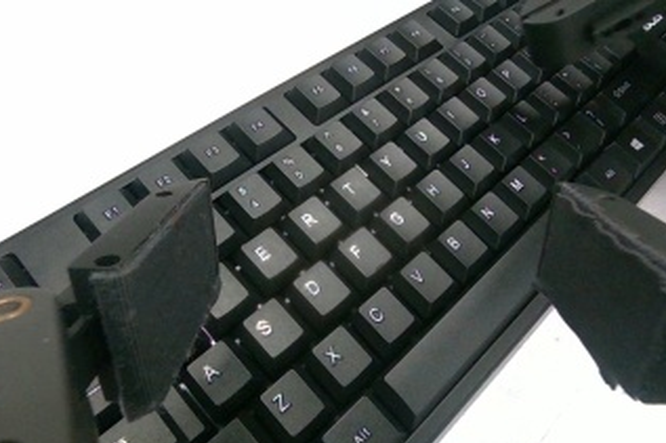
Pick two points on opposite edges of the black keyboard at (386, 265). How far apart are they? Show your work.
Real span ~ 13.2 cm
Edge pixels: (283, 84), (465, 403)
Span in pixels = sqrt((465 - 283)**2 + (403 - 84)**2) = 367 px
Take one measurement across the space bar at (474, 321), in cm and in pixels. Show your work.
Real span ~ 1.5 cm
Edge pixels: (456, 304), (493, 339)
Span in pixels = sqrt((493 - 456)**2 + (339 - 304)**2) = 51 px
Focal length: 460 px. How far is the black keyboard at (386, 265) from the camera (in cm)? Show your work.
Depth = focal length * real span / span in pixels = 460 * 13.2 / 367 = 16.5 cm
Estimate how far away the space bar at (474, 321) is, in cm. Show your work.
Depth = focal length * real span / span in pixels = 460 * 1.5 / 51 = 13.5 cm
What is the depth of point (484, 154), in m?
0.177
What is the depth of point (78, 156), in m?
0.168
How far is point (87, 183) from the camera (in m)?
0.163
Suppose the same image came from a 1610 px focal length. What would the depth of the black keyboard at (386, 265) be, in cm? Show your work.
Depth = focal length * real span / span in pixels = 1610 * 13.2 / 367 = 57.9 cm
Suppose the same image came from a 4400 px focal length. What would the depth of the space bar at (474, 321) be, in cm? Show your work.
Depth = focal length * real span / span in pixels = 4400 * 1.5 / 51 = 129.4 cm
